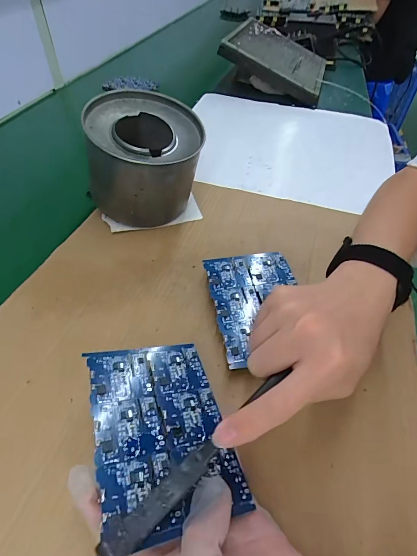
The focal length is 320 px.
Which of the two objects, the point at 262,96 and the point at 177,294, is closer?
the point at 177,294

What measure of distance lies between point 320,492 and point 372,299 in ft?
0.486

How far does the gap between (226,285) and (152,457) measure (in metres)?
0.181

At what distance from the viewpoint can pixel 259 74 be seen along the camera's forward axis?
764 millimetres

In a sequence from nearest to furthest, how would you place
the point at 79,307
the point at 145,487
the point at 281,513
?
the point at 145,487
the point at 281,513
the point at 79,307

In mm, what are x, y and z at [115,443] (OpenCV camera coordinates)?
(-62, 110, 218)

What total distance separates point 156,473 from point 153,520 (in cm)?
4.0

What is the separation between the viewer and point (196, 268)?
0.389 m

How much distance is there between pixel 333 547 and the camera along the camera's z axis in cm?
22.3

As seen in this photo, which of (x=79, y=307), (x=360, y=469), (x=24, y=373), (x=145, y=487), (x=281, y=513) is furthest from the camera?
(x=79, y=307)

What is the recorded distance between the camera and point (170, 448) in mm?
226

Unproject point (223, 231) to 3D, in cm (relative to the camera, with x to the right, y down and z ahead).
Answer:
(2.1, -6.4, 43.9)

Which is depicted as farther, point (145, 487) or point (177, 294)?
point (177, 294)

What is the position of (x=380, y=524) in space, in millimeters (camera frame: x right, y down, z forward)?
(121, 174, 236)

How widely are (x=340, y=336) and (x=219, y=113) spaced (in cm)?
73.3

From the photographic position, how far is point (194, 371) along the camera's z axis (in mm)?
284

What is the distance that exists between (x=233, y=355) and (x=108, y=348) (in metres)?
0.123

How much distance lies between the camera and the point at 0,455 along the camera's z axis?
250 mm

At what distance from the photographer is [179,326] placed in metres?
0.336

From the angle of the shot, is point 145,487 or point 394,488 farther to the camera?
point 394,488

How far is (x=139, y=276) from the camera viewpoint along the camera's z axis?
14.63 inches

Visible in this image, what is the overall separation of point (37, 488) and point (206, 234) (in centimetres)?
31.4

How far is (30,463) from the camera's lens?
24.8cm
